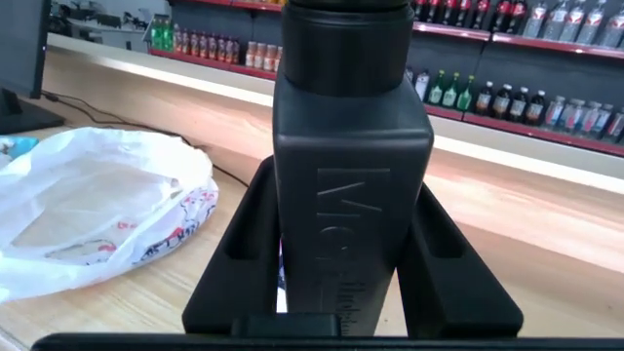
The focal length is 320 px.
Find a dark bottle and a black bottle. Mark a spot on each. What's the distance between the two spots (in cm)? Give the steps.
Dark bottle: pixel (517, 14), depth ≈ 158.4 cm
Black bottle: pixel (354, 132), depth ≈ 6.7 cm
Difference across the image ≈ 129.9 cm
Depth difference = 158.4 - 6.7 = 151.7 cm
Straight-line distance = sqrt(difference across the image^2 + depth difference^2) = sqrt(129.9^2 + 151.7^2) = 199.7 cm
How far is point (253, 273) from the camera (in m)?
0.074
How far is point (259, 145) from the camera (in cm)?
70.1
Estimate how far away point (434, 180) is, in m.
0.573
